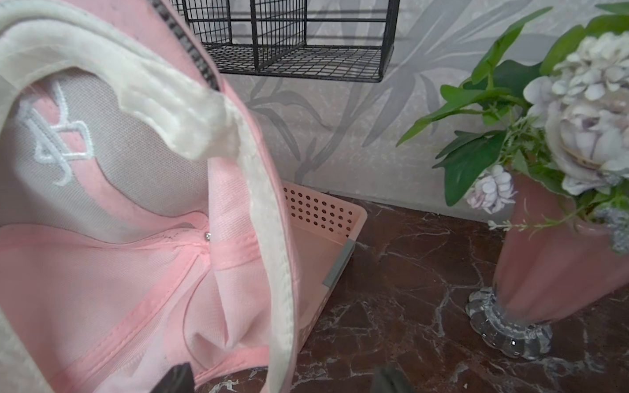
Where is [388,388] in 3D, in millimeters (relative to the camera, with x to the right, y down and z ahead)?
(20, 50, 83)

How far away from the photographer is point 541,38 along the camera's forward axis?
43.1cm

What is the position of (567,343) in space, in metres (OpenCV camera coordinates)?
(0.309, 0.171, 0.400)

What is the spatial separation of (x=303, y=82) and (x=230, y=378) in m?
0.452

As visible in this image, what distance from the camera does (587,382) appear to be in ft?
1.210

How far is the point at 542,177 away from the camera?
0.234 metres

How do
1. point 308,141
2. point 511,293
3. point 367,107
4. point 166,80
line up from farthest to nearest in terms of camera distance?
point 308,141, point 367,107, point 511,293, point 166,80

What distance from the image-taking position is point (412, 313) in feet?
1.390

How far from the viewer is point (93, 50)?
9.4 cm

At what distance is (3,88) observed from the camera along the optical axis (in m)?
0.110

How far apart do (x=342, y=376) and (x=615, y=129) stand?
32.3 centimetres

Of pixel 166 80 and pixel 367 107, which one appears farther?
pixel 367 107

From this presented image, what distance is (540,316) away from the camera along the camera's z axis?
1.141 feet

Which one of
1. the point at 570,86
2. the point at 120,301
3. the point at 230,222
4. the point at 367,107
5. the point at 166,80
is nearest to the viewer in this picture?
the point at 166,80

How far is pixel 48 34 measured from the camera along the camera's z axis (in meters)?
0.096

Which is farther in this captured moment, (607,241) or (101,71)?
(607,241)

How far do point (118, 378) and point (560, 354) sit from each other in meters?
0.477

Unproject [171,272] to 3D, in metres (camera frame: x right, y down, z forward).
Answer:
(-0.101, 0.050, 0.196)

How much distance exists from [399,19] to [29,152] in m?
0.465

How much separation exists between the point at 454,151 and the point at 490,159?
4.1 cm

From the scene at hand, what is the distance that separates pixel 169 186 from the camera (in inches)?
5.94

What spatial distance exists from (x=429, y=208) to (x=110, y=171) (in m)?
0.547

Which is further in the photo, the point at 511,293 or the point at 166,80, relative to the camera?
the point at 511,293
